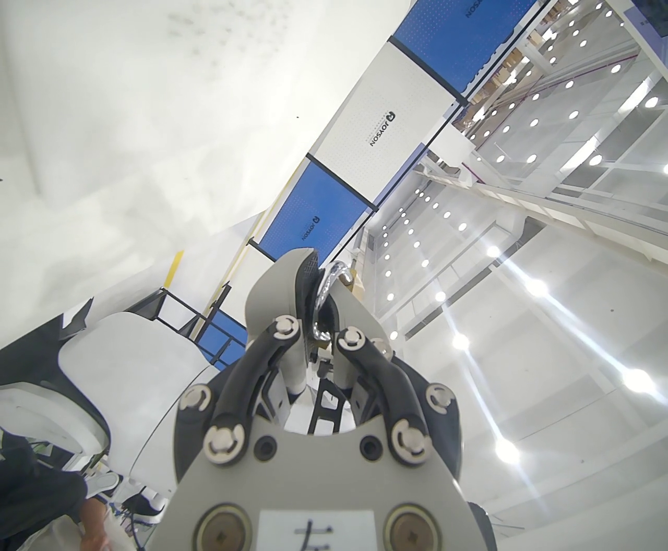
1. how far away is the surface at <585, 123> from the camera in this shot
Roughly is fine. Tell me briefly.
Approximately 6.0 m.
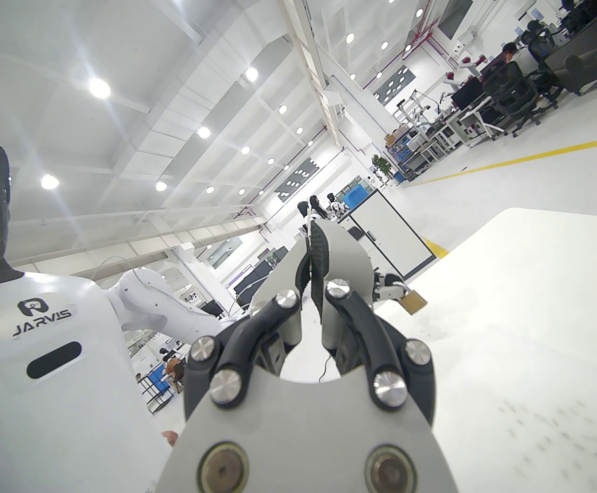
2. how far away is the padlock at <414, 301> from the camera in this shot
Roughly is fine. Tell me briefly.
Approximately 0.4 m.
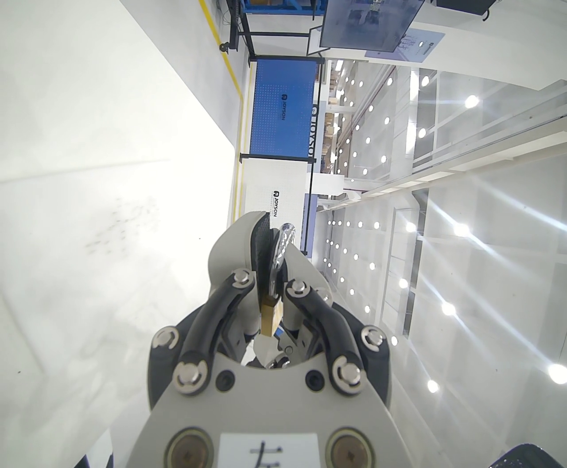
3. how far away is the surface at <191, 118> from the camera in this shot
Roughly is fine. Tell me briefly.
Approximately 0.4 m.
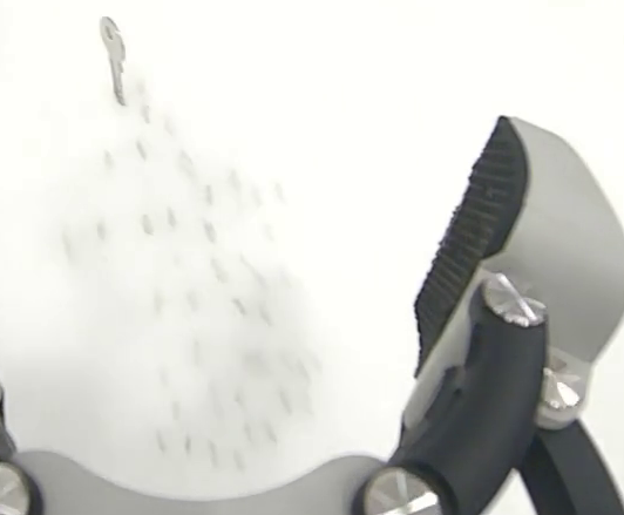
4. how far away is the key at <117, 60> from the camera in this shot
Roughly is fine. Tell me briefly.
Approximately 0.2 m.
